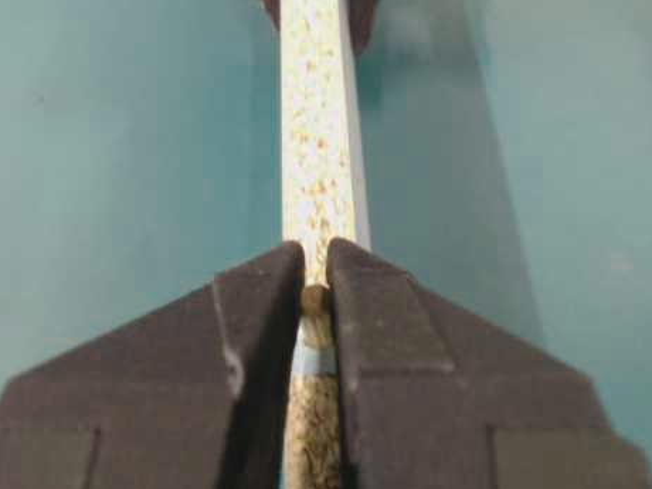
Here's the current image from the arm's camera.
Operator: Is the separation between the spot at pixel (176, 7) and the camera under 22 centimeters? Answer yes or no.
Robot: No
